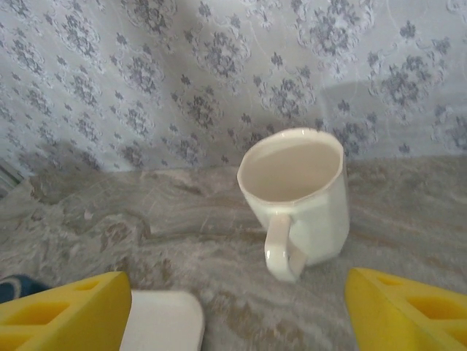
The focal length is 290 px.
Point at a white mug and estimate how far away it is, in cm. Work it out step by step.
Location: (292, 175)
Endpoints: (279, 132), (323, 260)
Apparent size = √((323 - 279)² + (260 - 132)²) = 135 px
Real size ≈ 12.3 cm
Depth = focal length · real size / apparent size = 290 · 12.3 / 135 = 26.4 cm
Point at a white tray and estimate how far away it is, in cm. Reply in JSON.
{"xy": [166, 319], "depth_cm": 28.5}
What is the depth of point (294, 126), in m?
0.345
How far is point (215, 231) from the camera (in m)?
0.351
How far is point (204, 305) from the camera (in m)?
0.286
